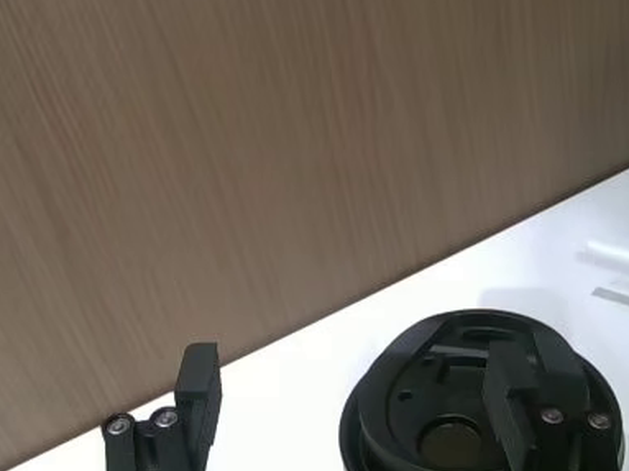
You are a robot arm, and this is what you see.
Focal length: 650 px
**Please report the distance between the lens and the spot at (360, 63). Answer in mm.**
Approximately 397 mm.

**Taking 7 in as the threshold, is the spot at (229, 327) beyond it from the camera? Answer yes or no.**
Yes.

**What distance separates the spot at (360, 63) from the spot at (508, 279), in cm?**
Approximately 17.3 cm.

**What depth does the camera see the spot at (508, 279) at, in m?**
Approximately 0.431 m.

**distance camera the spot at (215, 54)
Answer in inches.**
Approximately 14.2 in.

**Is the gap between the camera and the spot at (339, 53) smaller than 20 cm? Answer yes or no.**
No.

